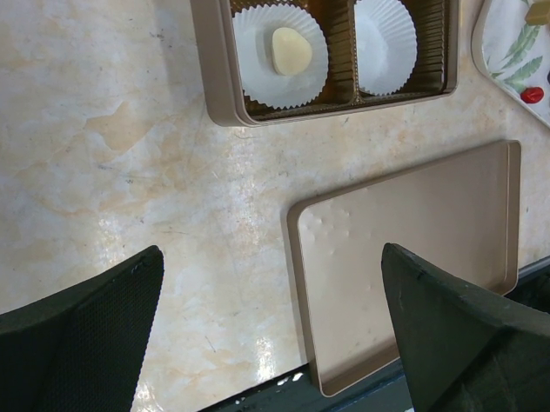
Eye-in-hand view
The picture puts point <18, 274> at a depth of 23.9 centimeters.
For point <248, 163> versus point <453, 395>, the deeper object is point <248, 163>.
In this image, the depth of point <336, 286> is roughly 36.8 centimeters.
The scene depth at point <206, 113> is 27.8 centimeters.
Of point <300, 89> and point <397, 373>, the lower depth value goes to point <300, 89>.
